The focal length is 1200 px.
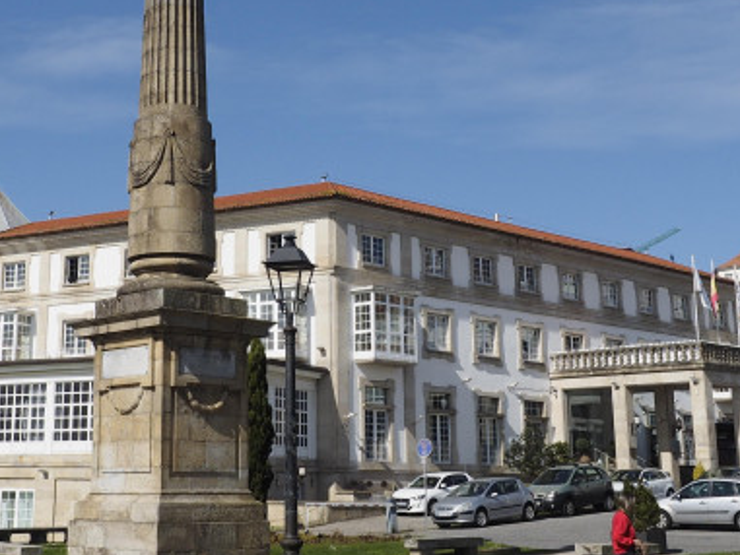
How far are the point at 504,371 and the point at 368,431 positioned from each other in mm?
8680

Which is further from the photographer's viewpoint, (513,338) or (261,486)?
(513,338)

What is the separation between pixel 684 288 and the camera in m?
65.4

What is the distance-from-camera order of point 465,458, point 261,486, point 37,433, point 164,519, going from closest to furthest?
1. point 164,519
2. point 261,486
3. point 37,433
4. point 465,458

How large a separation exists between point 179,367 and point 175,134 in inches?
134

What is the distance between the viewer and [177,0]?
17.5 meters

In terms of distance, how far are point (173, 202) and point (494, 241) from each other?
129ft

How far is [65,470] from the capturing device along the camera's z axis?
3943 centimetres

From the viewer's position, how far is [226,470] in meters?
16.5

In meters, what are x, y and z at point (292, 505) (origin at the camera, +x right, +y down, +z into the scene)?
(-0.76, 2.16, 11.67)

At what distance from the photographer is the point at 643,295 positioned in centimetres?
6254

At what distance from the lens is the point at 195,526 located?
15767 millimetres

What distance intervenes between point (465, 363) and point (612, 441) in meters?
7.52

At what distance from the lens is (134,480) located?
628 inches

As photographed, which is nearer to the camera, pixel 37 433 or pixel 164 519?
pixel 164 519

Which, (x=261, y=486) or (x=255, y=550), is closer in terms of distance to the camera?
(x=255, y=550)

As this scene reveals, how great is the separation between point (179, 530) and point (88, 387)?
2473 cm

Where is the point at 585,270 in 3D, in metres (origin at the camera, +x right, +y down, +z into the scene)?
(10.21, -0.42, 59.57)

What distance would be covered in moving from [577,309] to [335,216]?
50.6 ft

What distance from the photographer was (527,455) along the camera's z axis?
164ft

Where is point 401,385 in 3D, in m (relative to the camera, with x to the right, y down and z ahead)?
(1.15, 4.28, 49.30)

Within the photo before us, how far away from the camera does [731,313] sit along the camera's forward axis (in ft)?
228

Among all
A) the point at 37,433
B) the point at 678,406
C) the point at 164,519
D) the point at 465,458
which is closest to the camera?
the point at 164,519
